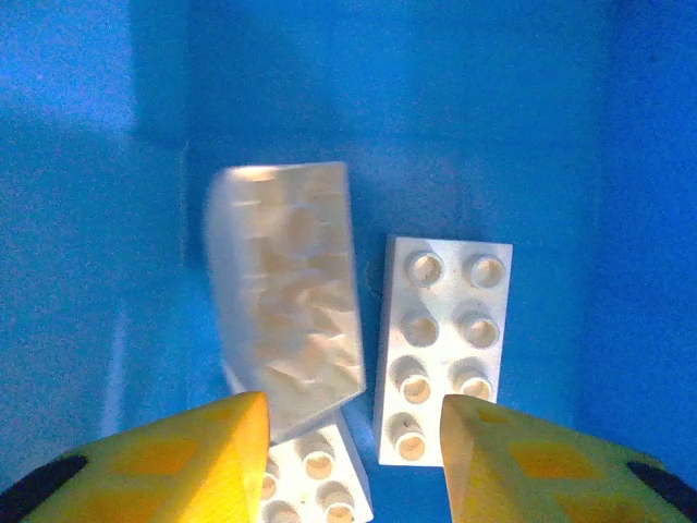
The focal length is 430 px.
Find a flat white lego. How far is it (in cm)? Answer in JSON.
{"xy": [445, 337], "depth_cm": 11.3}
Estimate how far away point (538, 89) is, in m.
0.126
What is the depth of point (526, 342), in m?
0.134
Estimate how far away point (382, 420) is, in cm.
11.4
